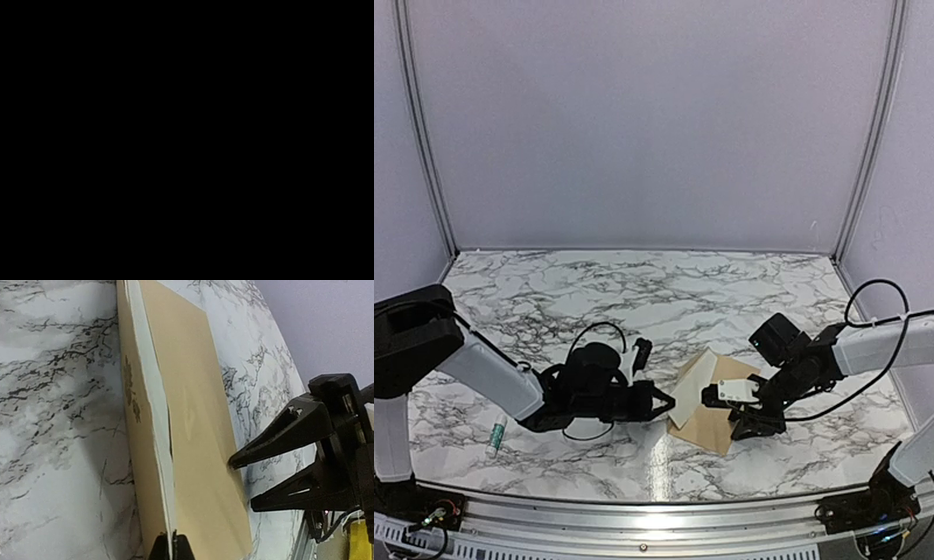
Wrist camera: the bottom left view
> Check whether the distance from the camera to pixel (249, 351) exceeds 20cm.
yep
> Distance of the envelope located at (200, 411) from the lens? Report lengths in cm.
approx. 18.7cm
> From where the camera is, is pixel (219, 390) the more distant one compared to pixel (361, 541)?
nope
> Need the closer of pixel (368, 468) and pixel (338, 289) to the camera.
pixel (368, 468)
